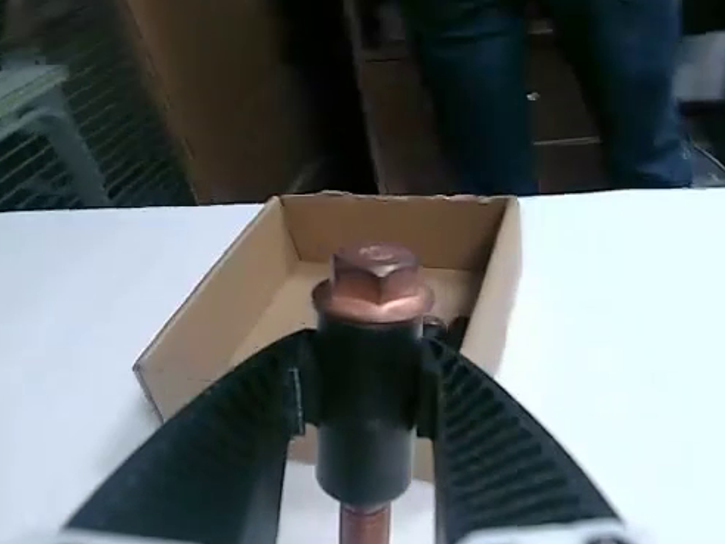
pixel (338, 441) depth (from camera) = 13.6 cm
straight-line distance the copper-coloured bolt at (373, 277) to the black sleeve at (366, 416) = 2.9 cm
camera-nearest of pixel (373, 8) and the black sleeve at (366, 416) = the black sleeve at (366, 416)
